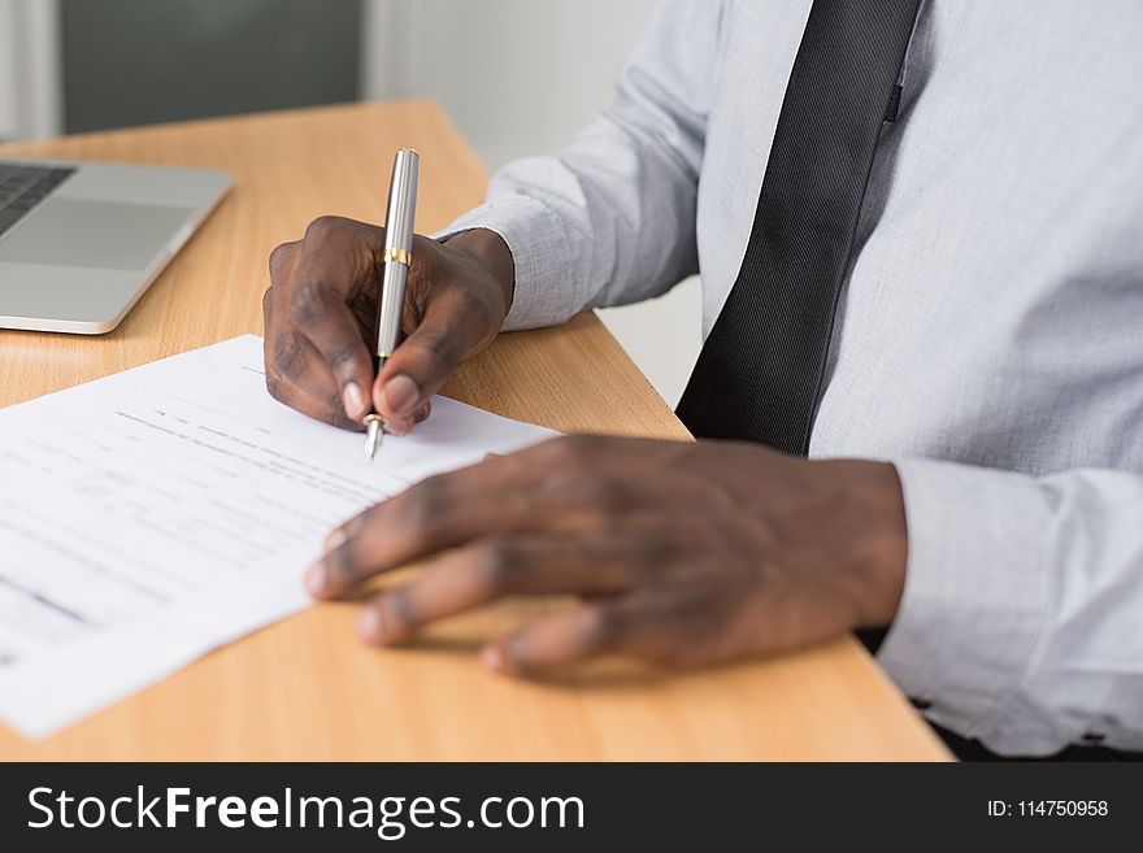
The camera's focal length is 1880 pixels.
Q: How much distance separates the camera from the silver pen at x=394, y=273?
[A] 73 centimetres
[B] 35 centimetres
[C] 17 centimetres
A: A
